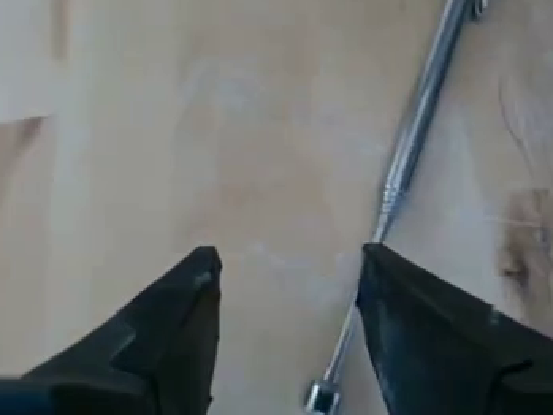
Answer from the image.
Euclidean distance the point at x=225, y=152 to the thin silver telescoping rod at x=411, y=137	5.6 cm.
measured distance the point at x=441, y=209 to the point at x=331, y=113	4.3 cm.
camera depth of the thin silver telescoping rod at x=411, y=137	15.2 cm.
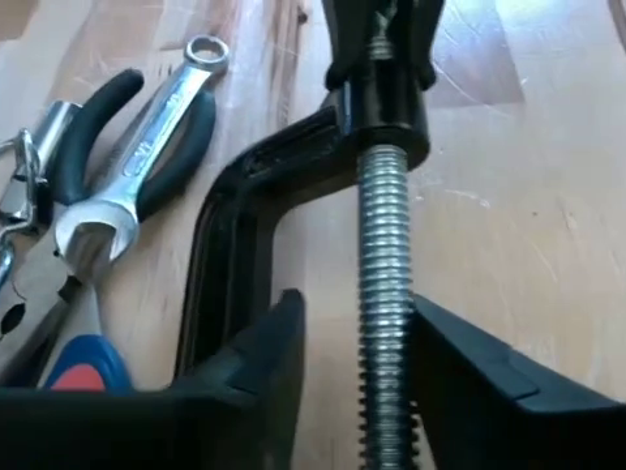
Euclidean distance the point at x=350, y=159 to the wrench at x=149, y=144	9.5 cm.
measured distance the point at x=55, y=72 to the point at x=133, y=65	4.6 cm.
camera depth of the wrench at x=149, y=144	16.3 cm.
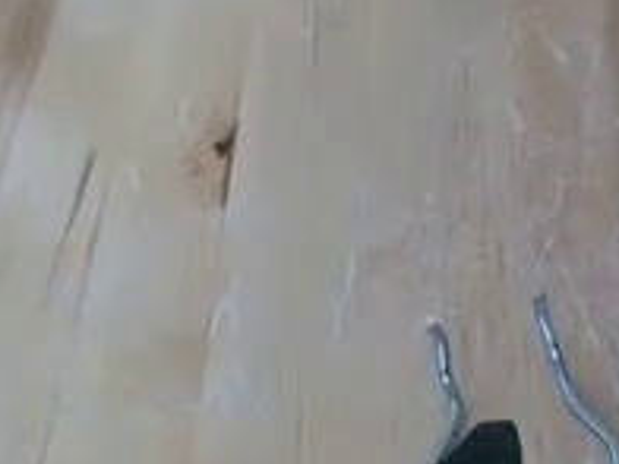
Euclidean distance the point at x=17, y=374 to the point at x=210, y=153	8.9 cm.
measured distance the point at x=181, y=430 to the point at x=560, y=367	9.9 cm.
camera depth of the point at x=554, y=200	26.9 cm.
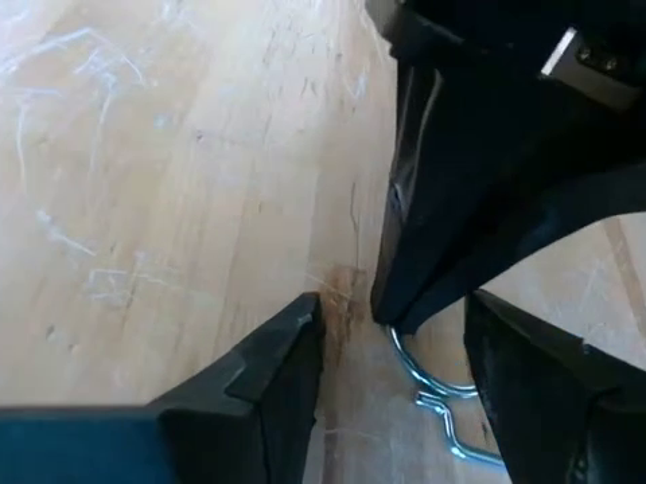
Euclidean distance the point at x=513, y=464 to the hook at x=421, y=383	3.0 cm.
measured distance the point at x=207, y=190 to the point at x=102, y=377	5.0 cm.
camera depth of the hook at x=421, y=383	10.6 cm.
